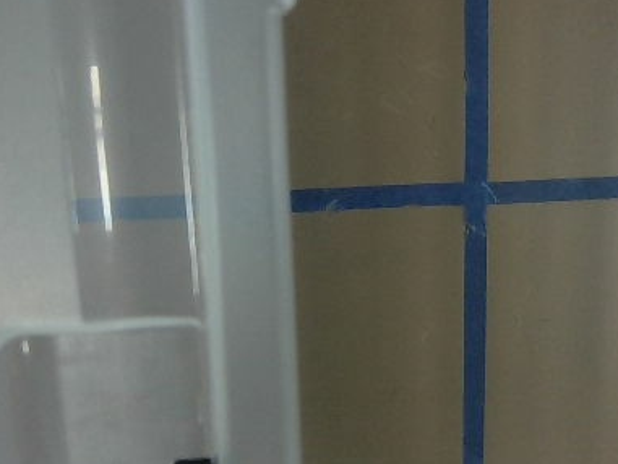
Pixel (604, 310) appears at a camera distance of 331 mm.
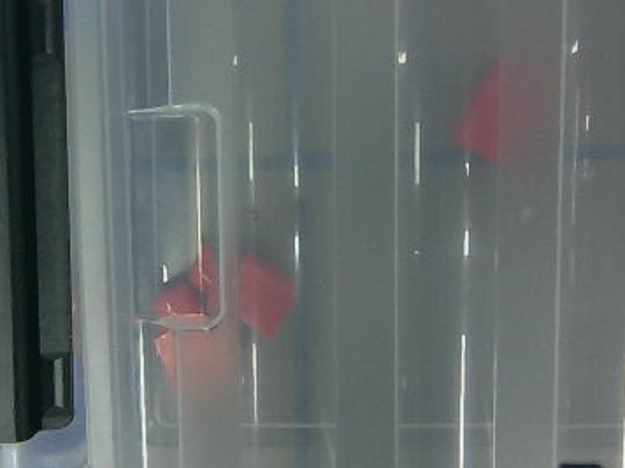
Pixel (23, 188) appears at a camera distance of 282 mm.
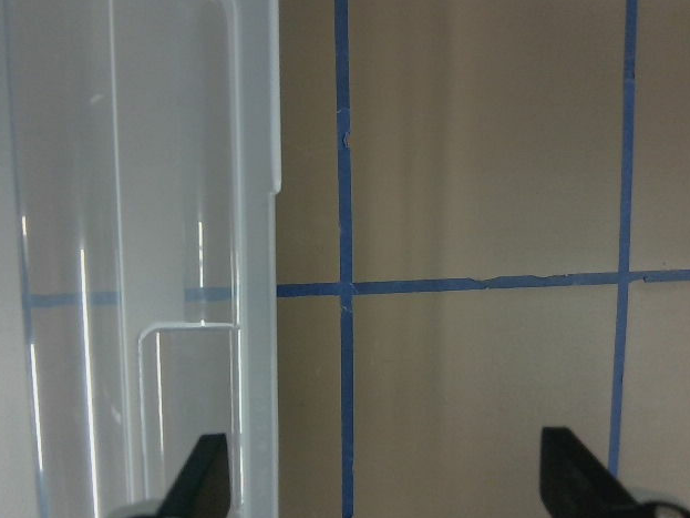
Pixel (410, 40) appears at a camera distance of 383 mm.
